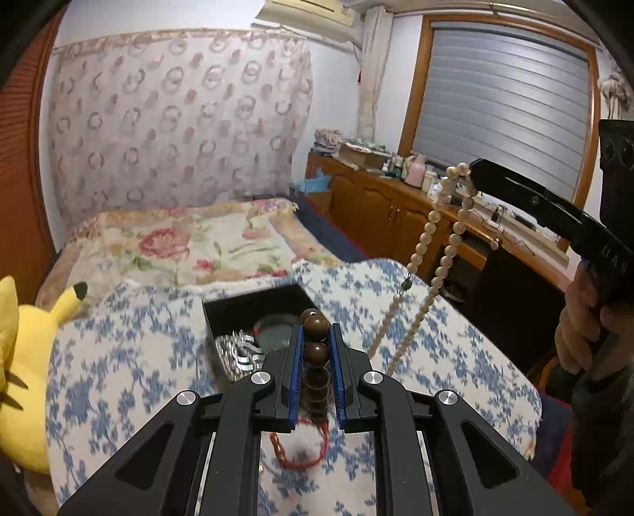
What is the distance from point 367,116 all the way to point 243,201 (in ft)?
4.52

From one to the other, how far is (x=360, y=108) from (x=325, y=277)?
82.55 inches

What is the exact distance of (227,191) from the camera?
77.90 inches

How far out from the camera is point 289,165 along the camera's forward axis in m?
2.12

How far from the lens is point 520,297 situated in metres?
0.59

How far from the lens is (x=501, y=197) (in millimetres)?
99

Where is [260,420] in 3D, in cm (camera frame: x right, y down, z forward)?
(-1.8, 4.7, 6.5)

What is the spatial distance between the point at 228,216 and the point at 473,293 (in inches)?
48.29

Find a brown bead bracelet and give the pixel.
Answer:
[316, 328]

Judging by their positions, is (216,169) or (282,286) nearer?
(282,286)

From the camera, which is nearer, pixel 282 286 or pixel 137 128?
pixel 282 286

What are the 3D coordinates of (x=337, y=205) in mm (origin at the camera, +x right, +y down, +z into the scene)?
(176, -540, 1986)

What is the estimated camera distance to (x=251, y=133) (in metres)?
1.78

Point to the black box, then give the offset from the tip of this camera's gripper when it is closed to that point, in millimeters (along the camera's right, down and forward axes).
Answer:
(254, 304), offset (-79, 8, 171)

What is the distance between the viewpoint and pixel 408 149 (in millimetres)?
1787

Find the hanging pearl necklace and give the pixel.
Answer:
(421, 248)

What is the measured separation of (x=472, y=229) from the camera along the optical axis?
110.6cm

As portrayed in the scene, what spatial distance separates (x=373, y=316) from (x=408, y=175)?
1544 mm

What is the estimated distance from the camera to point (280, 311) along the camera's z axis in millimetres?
330

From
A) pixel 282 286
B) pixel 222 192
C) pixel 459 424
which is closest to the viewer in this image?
pixel 459 424
